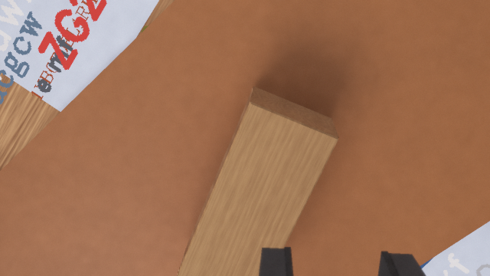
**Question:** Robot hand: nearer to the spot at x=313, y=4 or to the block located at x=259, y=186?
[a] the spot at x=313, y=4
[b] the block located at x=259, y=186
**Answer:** b

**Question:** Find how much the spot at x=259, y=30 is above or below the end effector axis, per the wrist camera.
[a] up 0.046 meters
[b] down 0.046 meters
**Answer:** a

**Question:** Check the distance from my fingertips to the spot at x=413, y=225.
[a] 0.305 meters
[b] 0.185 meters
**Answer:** b

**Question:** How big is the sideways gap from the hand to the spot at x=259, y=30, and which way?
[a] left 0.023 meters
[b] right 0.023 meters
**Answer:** a

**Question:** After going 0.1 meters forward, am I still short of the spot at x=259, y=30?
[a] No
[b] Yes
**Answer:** b

